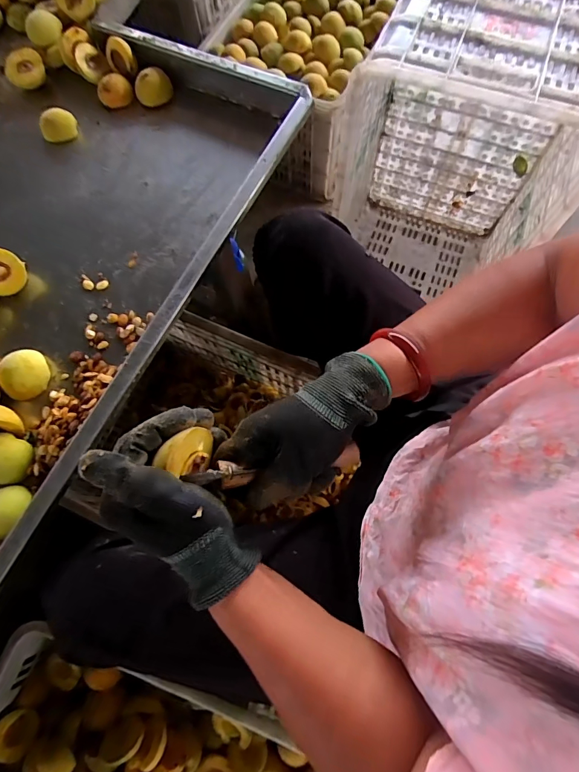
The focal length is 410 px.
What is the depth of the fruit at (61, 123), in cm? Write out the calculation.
Opposite edges: (38, 125), (78, 125)
Physical span ~ 6.2 cm
Span in pixels = 78 - 38 = 40 px
Distance from the camera = focal length * physical span / span in pixels = 410 * 6.2 / 40 = 63.5 cm
